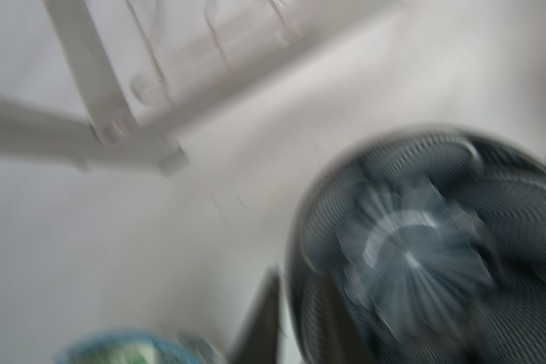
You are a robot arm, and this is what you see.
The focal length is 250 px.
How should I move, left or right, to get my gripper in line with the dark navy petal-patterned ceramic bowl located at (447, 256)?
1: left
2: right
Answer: 2: right
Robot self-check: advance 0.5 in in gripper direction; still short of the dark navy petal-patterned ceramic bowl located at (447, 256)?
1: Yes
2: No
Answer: 1: Yes
